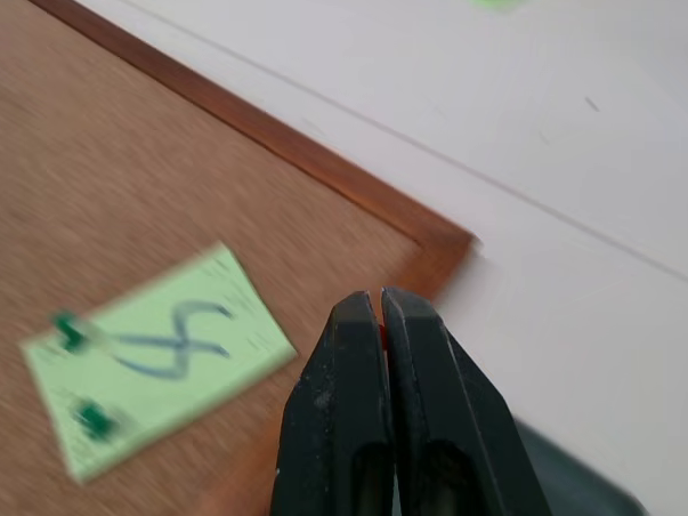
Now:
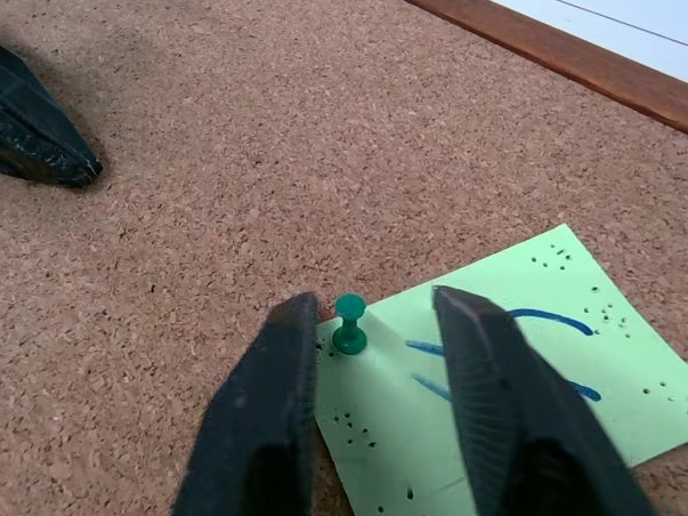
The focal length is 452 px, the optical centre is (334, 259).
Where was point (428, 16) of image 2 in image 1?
[171, 94]
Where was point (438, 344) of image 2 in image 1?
[135, 336]
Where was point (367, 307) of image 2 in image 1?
[90, 319]
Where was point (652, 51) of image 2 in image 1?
[319, 121]
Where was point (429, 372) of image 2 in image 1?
[126, 355]
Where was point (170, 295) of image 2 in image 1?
out of view
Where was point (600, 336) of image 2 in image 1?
[238, 320]
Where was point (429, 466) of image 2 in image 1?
[116, 412]
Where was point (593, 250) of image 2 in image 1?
[248, 264]
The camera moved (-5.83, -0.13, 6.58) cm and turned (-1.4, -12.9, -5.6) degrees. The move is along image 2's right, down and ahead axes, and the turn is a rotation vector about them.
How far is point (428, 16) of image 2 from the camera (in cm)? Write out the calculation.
In image 1: (171, 94)
Lens distortion: small
With the camera's turn undone = (171, 94) rotated by (1.4, 12.9, 5.6) degrees = (294, 80)
Shift in x = 294 - 428 = -134 px
Pixels from centre = 294 - 334 = -40 px
Depth = (focal length × move right - pixels from centre × move ahead) / shift = (452 × (-5.83) - (-40) × 6.58) / (-134) = (-2635.16 - (-263.2)) / (-134) = -2371.96 / (-134) = 17.7 cm
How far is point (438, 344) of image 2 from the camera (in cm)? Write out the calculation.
In image 1: (135, 336)
Lens distortion: small
With the camera's turn undone = (135, 336) rotated by (1.4, 12.9, 5.6) degrees = (242, 306)
Shift in x = 242 - 438 = -196 px
Pixels from centre = 242 - 334 = -92 px
Depth = (focal length × move right - pixels from centre × move ahead) / shift = (452 × (-5.83) - (-92) × 6.58) / (-196) = (-2635.16 - (-605.36)) / (-196) = -2029.8 / (-196) = 10.4 cm
